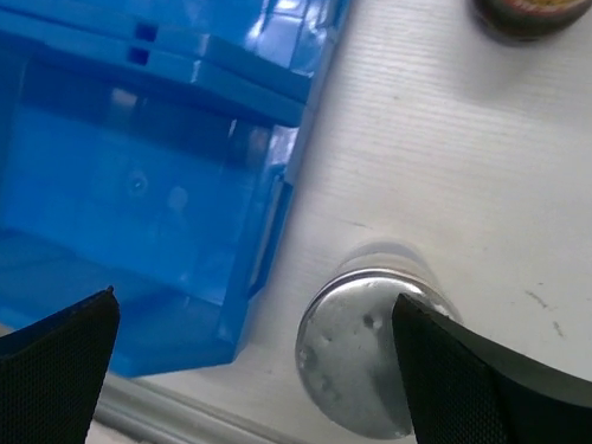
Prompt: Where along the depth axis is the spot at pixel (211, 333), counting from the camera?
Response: roughly 10.6 inches

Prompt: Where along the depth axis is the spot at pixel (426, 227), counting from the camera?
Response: roughly 11.5 inches

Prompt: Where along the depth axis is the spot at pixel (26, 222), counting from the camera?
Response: roughly 13.6 inches

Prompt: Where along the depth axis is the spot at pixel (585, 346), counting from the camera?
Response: roughly 11.0 inches

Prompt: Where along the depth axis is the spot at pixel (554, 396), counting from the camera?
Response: roughly 2.8 inches

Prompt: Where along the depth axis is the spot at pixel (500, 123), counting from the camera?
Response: roughly 11.1 inches

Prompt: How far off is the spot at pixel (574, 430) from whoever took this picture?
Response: roughly 2.4 inches

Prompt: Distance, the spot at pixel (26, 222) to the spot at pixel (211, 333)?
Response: roughly 7.4 inches

